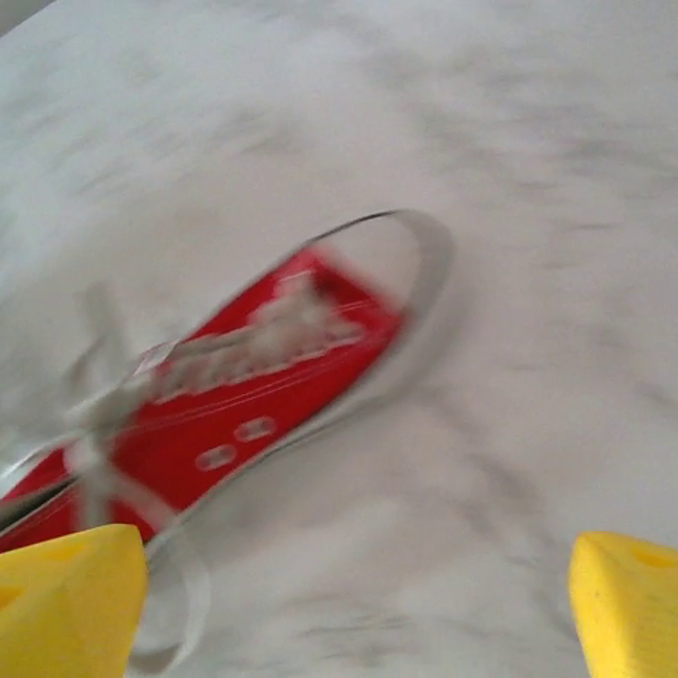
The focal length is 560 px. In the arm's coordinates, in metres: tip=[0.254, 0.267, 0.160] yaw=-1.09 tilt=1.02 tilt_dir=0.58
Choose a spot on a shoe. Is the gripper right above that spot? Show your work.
Shoe: pixel (235, 387)
Going straight down, the gripper lands at: (418, 641)
Offset right in the image: about -0.066 m
Offset up in the image: about 0.087 m
Image right, in the arm's axes = (cos(yaw), sin(yaw)) = (cos(-1.09), sin(-1.09)) = (0.462, -0.887)
Image up, in the arm's axes = (-sin(yaw), cos(yaw)) = (0.887, 0.462)
Move = offset right * image right + offset up * image up = -0.066 * (0.462, -0.887) + 0.087 * (0.887, 0.462) = (0.047, 0.099) m
Goal = tip + move = (0.254, 0.267) + (0.047, 0.099) = (0.301, 0.366) m
Distance to move = sqrt(0.047^2 + 0.099^2) = 0.110 m
Lined up (within 0.02 m)? 0.110 >= 0.02, so no
